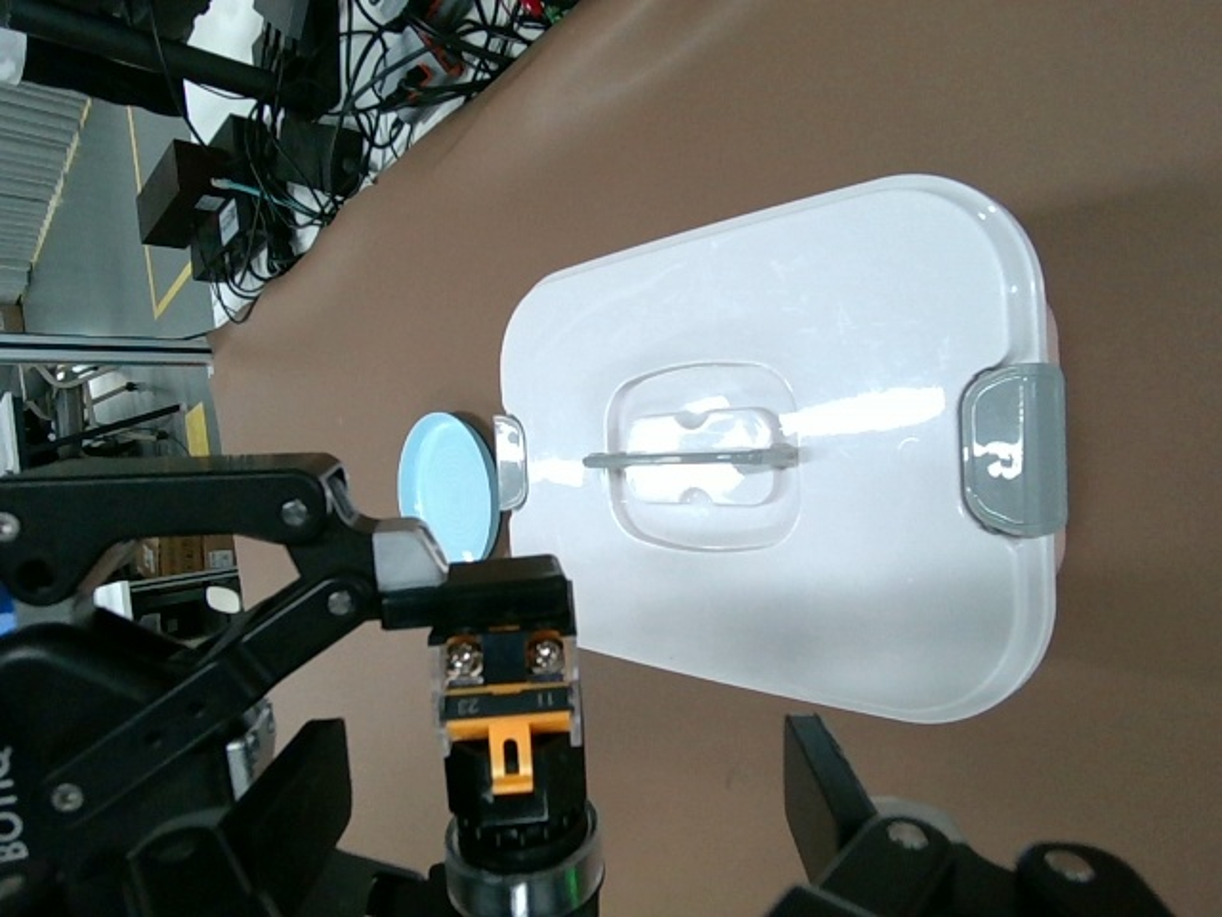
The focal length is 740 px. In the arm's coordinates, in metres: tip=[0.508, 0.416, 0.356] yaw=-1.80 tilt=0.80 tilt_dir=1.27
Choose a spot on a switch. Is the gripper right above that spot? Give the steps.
Switch: pixel (506, 734)
Where the gripper would land: (566, 730)
Offset right in the picture ≈ 0.013 m, after correcting for the viewing angle (in raw pixels, the point is left of the landing spot)
Offset up in the picture ≈ 0.011 m
Picture right, in the arm's axes = (cos(yaw), sin(yaw)) = (cos(-1.80), sin(-1.80)) = (-0.227, -0.974)
Picture up, in the arm's axes = (-sin(yaw), cos(yaw)) = (0.974, -0.227)
Move = offset right × picture right + offset up × picture up = 0.013 × (-0.227, -0.974) + 0.011 × (0.974, -0.227) = (0.008, -0.015) m
Target = tip + move = (0.508, 0.416) + (0.008, -0.015) = (0.516, 0.401) m
Length of the move = √(0.008² + (-0.015)²) = 0.017 m
Lined up (within 0.02 m)? 0.017 < 0.02, so yes
